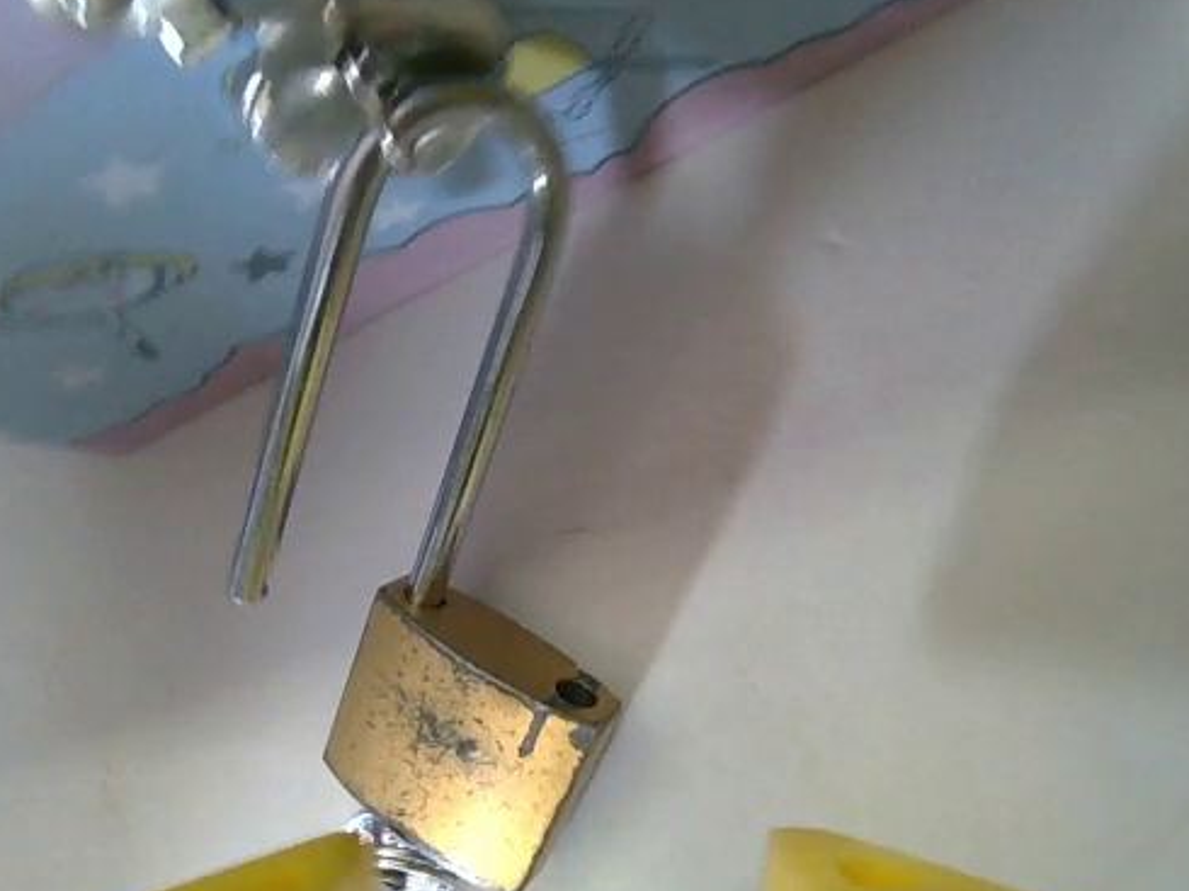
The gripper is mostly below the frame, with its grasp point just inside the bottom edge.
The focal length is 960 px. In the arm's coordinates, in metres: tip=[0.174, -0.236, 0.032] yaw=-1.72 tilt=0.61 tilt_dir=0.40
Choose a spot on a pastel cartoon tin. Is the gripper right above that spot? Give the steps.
Pastel cartoon tin: at (44, 258)
Spot straight below the gripper: (634, 825)
Offset right in the image ≈ -0.045 m
Offset up in the image ≈ 0.062 m
Image right, in the arm's axes = (cos(yaw), sin(yaw)) = (cos(-1.72), sin(-1.72)) = (-0.149, -0.989)
Image up, in the arm's axes = (-sin(yaw), cos(yaw)) = (0.989, -0.149)
Move = offset right × image right + offset up × image up = -0.045 × (-0.149, -0.989) + 0.062 × (0.989, -0.149) = (0.068, 0.035) m
Goal = tip + move = (0.174, -0.236) + (0.068, 0.035) = (0.242, -0.201) m
Distance to move = √(0.068² + 0.035²) = 0.076 m
Lined up (within 0.02 m)? 0.076 ≥ 0.02, so no
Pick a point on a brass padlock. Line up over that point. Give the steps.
Brass padlock: at (469, 758)
Spot straight below the gripper: (634, 825)
Offset right in the image ≈ -0.015 m
Offset up in the image ≈ 0.010 m
Image right, in the arm's axes = (cos(yaw), sin(yaw)) = (cos(-1.72), sin(-1.72)) = (-0.149, -0.989)
Image up, in the arm's axes = (-sin(yaw), cos(yaw)) = (0.989, -0.149)
Move = offset right × image right + offset up × image up = -0.015 × (-0.149, -0.989) + 0.010 × (0.989, -0.149) = (0.012, 0.013) m
Goal = tip + move = (0.174, -0.236) + (0.012, 0.013) = (0.186, -0.223) m
Distance to move = √(0.012² + 0.013²) = 0.018 m
Lined up already (within 0.02 m)? 0.018 < 0.02, so yes
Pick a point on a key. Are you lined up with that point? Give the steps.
Key: at (404, 882)
Spot straight below the gripper: (634, 825)
Offset right in the image ≈ -0.032 m
Offset up in the image ≈ -0.010 m
Image right, in the arm's axes = (cos(yaw), sin(yaw)) = (cos(-1.72), sin(-1.72)) = (-0.149, -0.989)
Image up, in the arm's axes = (-sin(yaw), cos(yaw)) = (0.989, -0.149)
Move = offset right × image right + offset up × image up = -0.032 × (-0.149, -0.989) + (-0.010) × (0.989, -0.149) = (-0.005, 0.033) m
Goal = tip + move = (0.174, -0.236) + (-0.005, 0.033) = (0.169, -0.203) m
Distance to move = √((-0.005)² + 0.033²) = 0.033 m
Lined up (within 0.02 m)? 0.033 ≥ 0.02, so no
